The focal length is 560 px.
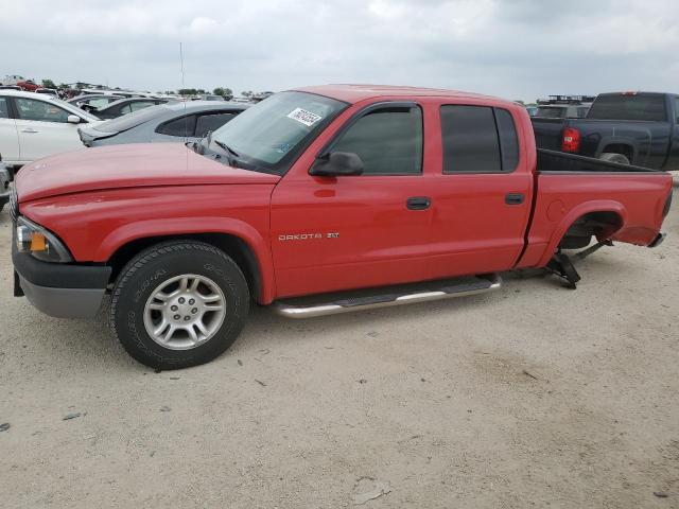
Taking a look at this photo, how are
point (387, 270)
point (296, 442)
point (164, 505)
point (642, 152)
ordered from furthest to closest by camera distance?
point (642, 152)
point (387, 270)
point (296, 442)
point (164, 505)

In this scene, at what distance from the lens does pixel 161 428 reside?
9.76 ft

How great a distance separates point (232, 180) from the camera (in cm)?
346

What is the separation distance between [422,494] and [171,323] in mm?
1789

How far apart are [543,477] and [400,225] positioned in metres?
1.88

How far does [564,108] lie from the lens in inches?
545

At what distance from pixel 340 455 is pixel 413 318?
183 cm

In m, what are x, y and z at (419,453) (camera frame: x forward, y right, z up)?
(2.89, 0.41, -1.02)

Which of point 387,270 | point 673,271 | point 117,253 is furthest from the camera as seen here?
point 673,271

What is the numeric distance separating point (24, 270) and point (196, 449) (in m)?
1.44

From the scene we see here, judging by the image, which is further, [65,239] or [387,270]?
[387,270]

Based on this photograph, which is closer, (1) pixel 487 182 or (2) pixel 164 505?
(2) pixel 164 505

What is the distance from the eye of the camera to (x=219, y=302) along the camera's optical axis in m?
3.57

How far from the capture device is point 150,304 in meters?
3.35

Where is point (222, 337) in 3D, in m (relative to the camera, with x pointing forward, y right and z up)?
(3.60, -0.75, -0.53)

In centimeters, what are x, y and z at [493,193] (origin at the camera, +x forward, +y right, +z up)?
(432, 118, 47)

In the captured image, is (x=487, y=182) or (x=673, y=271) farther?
(x=673, y=271)

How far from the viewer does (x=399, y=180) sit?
12.9ft

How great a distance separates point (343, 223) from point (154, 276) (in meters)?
1.25

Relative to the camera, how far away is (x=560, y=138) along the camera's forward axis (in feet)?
30.3

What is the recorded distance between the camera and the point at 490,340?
4.21 m

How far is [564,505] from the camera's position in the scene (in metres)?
2.60

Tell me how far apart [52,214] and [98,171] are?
0.47 m
